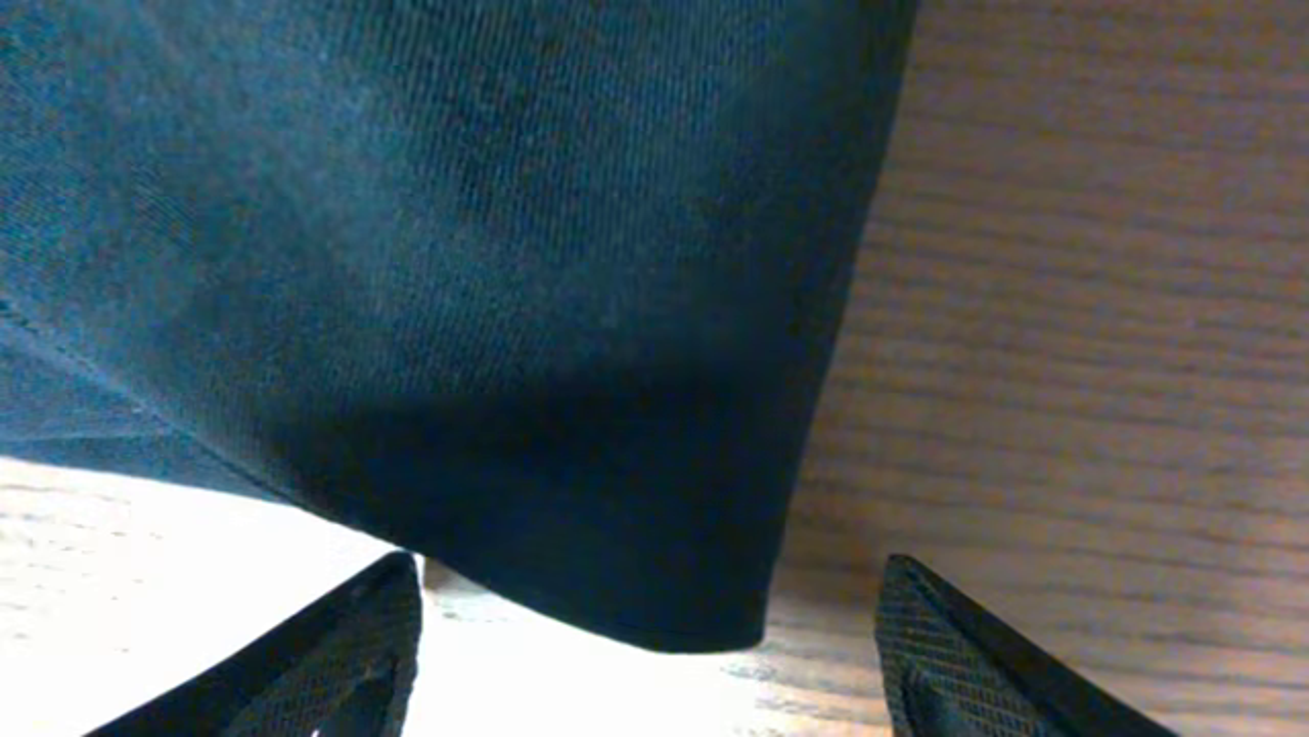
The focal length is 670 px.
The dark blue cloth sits 8.6 cm from the camera.
